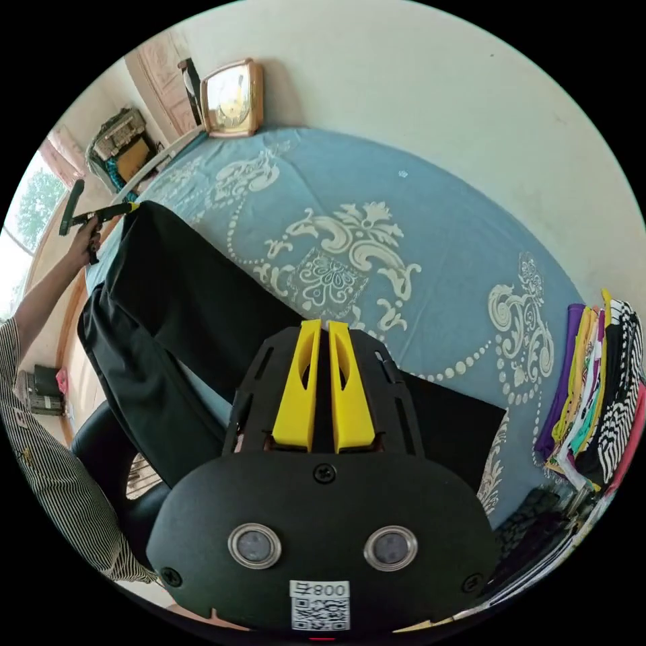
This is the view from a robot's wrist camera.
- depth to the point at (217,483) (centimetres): 4
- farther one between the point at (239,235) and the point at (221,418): point at (239,235)
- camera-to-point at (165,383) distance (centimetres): 23
